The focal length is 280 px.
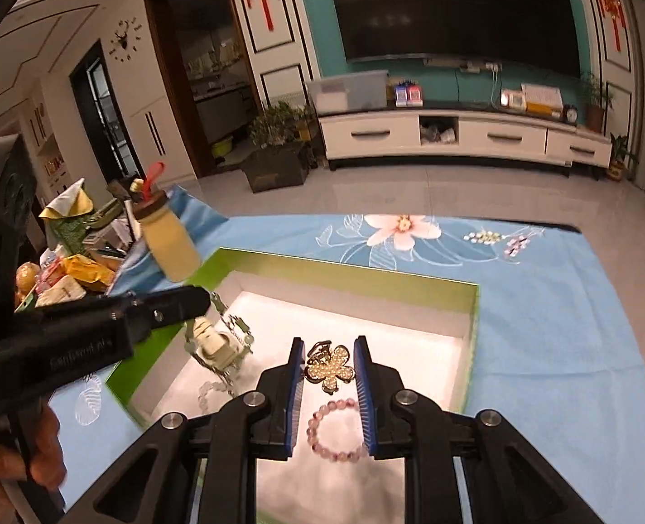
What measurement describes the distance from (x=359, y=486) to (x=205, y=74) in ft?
14.844

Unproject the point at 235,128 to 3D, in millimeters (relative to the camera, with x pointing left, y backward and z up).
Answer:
(1121, -3163, 1715)

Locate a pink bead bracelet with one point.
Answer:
(336, 428)

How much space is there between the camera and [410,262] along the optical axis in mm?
336

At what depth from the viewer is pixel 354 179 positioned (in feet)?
5.434

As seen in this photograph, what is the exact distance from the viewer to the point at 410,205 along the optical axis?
1.311 metres

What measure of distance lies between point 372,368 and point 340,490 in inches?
5.70

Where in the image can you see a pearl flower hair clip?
(331, 365)

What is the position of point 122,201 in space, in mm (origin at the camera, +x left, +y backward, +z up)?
(423, -468, 132)

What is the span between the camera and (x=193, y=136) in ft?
7.617

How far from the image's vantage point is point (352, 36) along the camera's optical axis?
1.364 meters

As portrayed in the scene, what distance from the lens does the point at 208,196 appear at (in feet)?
6.686

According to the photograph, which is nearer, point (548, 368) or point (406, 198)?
point (548, 368)

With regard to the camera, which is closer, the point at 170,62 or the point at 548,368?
the point at 548,368

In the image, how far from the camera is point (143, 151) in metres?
2.406

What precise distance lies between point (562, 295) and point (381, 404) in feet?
0.998

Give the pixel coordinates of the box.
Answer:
[469, 342]

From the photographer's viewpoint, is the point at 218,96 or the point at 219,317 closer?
the point at 219,317

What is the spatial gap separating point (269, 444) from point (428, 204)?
138.1 centimetres

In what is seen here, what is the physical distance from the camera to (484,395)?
18.7 centimetres
